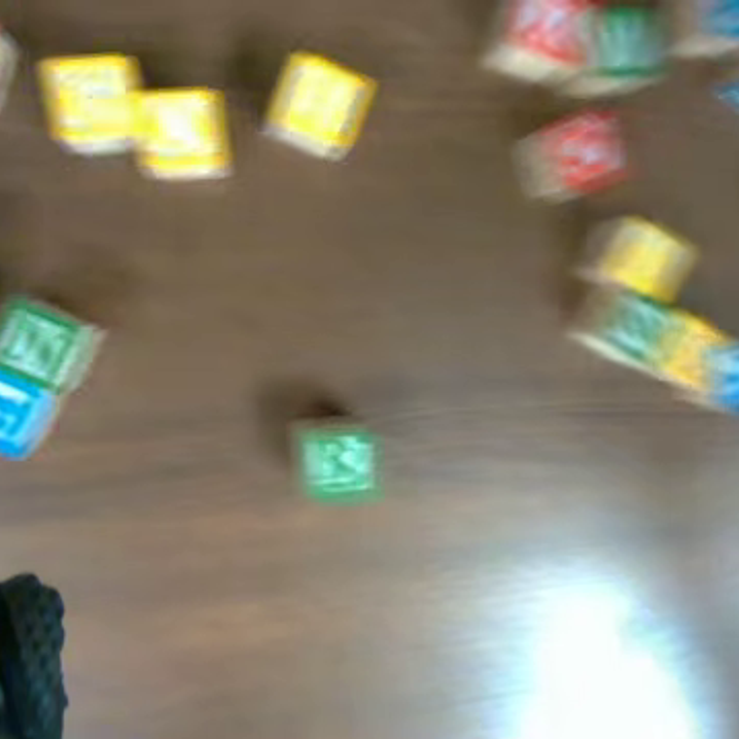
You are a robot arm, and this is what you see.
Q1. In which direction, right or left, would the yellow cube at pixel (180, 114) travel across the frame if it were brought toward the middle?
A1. Right.

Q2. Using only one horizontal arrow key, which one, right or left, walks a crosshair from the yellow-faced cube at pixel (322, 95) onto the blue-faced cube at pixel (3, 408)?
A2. Left.

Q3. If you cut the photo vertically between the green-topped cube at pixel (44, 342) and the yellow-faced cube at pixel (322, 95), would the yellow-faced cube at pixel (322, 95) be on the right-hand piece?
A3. Yes.

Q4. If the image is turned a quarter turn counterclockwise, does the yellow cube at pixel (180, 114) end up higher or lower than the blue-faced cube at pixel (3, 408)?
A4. Higher.

